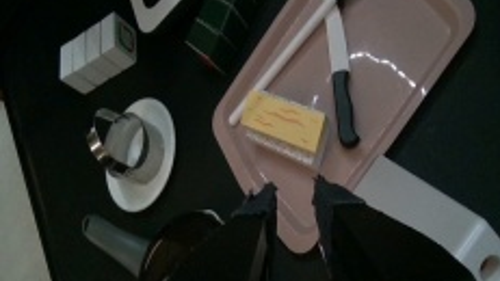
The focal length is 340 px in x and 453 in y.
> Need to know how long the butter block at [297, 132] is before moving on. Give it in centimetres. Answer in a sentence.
In the real world, the longest dimension of the butter block at [297, 132] is about 8.1 cm.
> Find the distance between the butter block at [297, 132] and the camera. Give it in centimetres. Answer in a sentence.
The camera sees the butter block at [297, 132] at a depth of 29.6 cm.
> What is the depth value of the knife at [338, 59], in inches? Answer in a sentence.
The camera sees the knife at [338, 59] at a depth of 12.5 in.
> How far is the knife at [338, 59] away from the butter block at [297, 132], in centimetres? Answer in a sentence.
The estimated distance from the butter block at [297, 132] to the knife at [338, 59] is 6.9 cm.
